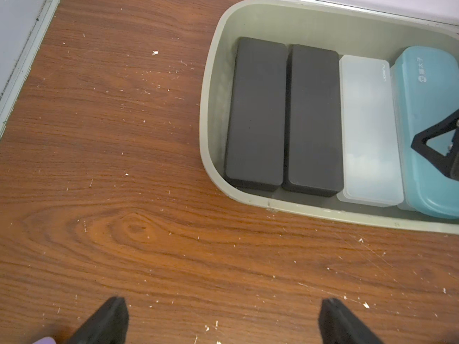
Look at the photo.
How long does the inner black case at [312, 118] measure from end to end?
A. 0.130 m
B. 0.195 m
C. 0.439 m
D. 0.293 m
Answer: B.
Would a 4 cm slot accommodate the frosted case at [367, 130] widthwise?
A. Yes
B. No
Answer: B.
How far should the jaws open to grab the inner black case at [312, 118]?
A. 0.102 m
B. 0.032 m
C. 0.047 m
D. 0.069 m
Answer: D.
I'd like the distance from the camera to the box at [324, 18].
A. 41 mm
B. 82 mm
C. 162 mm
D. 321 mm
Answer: D.
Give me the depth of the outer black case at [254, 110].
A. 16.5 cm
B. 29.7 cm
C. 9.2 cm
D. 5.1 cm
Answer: B.
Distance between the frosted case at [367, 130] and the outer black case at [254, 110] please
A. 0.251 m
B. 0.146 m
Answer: B.
